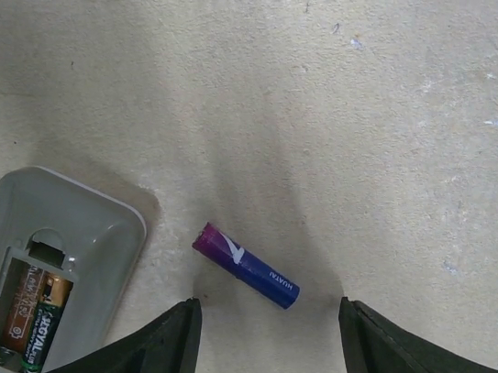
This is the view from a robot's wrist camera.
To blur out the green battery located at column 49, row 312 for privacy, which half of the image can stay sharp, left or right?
Right.
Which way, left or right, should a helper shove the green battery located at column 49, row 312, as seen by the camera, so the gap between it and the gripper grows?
Left.
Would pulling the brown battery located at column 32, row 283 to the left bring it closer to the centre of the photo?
No.
